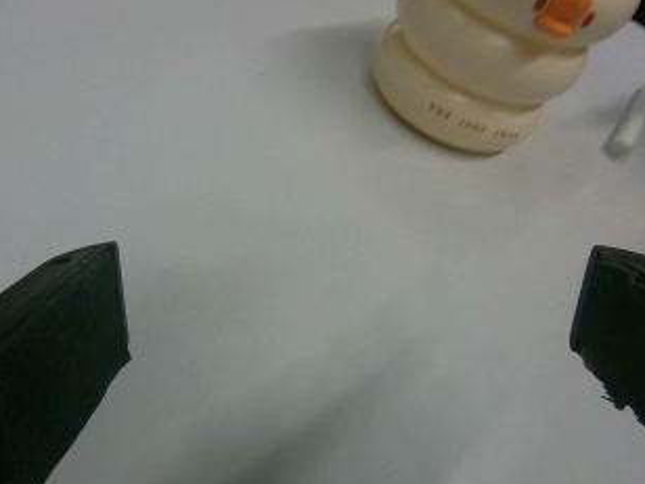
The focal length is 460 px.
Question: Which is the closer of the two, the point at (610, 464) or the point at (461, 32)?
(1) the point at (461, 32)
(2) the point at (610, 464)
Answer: (2)

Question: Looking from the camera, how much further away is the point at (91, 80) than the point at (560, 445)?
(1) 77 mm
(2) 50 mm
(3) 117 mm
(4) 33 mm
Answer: (4)

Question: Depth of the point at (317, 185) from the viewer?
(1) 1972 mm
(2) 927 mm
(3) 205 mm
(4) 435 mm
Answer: (3)

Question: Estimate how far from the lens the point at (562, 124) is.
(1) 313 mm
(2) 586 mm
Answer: (1)

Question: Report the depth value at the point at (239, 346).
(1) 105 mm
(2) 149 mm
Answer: (2)

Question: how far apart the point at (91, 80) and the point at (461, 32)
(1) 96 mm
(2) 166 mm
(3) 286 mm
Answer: (2)

